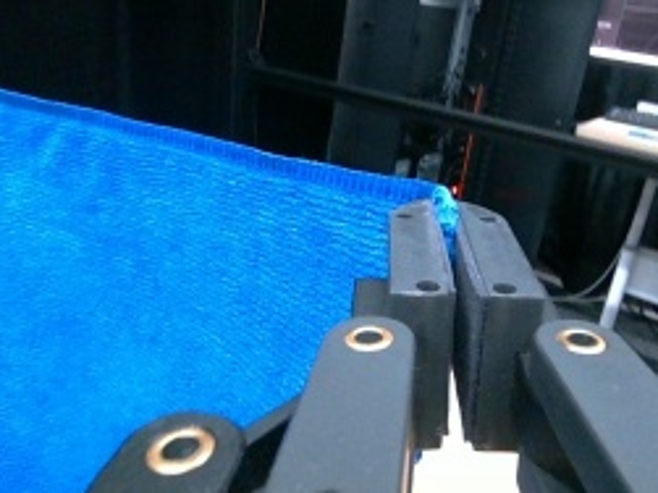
Question: How far does pixel (575, 431) lie from the point of view of this shot? Report lengths in cm. Number only.
Answer: 6

Question: Ranking pixel (572, 211) and pixel (399, 271) by distance from the camera, which comes out farther?
Answer: pixel (572, 211)

Question: camera to pixel (85, 9) distance pls
Report lengths in cm. Number only.
Answer: 136

Question: I'd like to know the distance between pixel (499, 310) and pixel (557, 93). Report lengths in cm. Number only.
Answer: 160

Question: What's the distance to pixel (557, 93) from the camera position? Report lengths in cm. Number only.
Answer: 150

Question: Can you tell how far pixel (281, 148) is from the camera? Report lengths in cm. Number only.
Answer: 165

Question: How far away does pixel (499, 310) sit from the point where this was shot? Report lengths in cm. Number only.
Answer: 8

